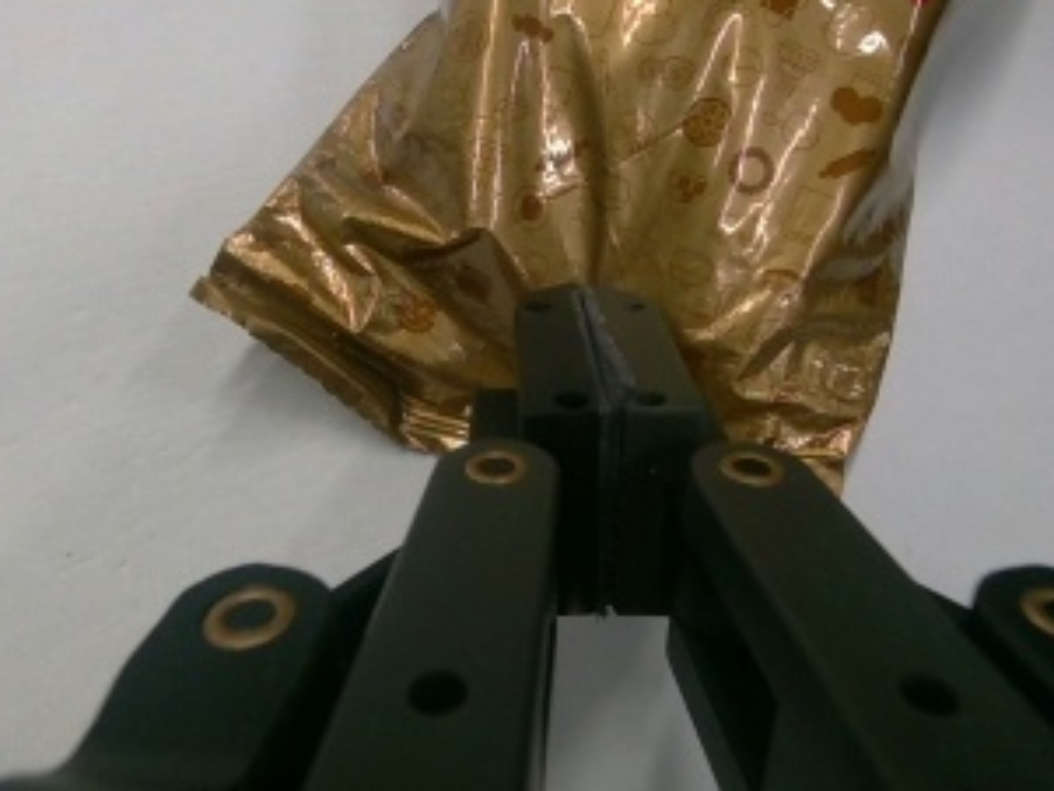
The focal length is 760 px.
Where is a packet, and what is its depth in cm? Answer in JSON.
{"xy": [618, 127], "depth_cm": 9.7}
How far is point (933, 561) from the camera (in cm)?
10.5
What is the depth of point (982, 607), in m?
0.06
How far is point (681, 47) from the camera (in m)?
0.10
